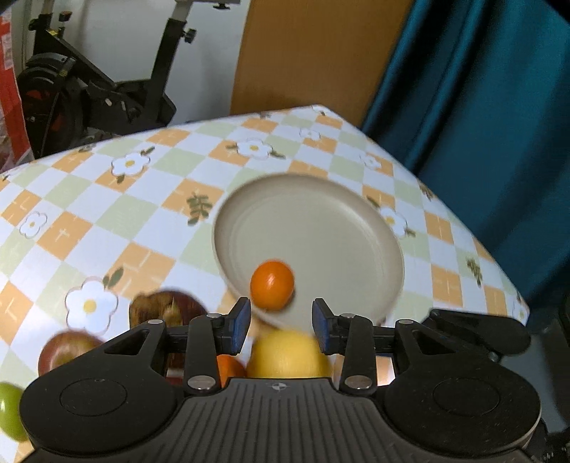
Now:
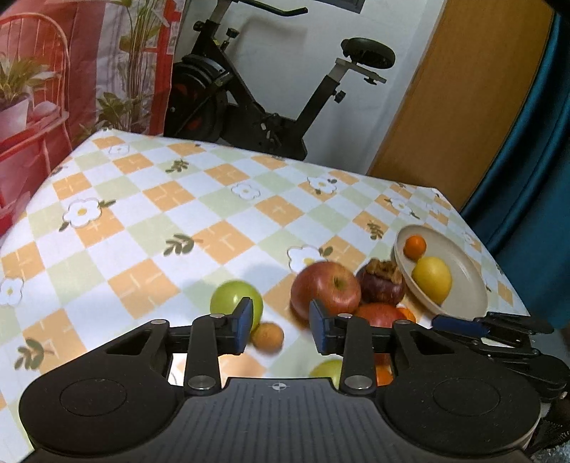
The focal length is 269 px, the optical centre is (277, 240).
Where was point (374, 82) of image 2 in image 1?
[226, 6]
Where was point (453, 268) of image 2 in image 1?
[339, 223]
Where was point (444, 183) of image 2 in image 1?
[333, 93]
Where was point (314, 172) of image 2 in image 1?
[126, 147]
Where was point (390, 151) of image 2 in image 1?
[246, 77]
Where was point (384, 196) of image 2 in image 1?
[228, 141]
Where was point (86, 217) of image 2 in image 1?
out of view
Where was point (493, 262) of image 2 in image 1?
[414, 184]
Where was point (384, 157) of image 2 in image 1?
[240, 87]
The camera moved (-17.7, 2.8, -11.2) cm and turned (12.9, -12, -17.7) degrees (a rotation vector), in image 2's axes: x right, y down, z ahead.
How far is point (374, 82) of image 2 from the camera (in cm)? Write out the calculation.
Match in image 1: (226, 6)
Lens distortion: too large to triangulate
Depth by eye: about 82.0 cm
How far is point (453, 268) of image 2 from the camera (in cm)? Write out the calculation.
Match in image 1: (339, 223)
Lens distortion: too large to triangulate
Depth by eye: about 38.5 cm
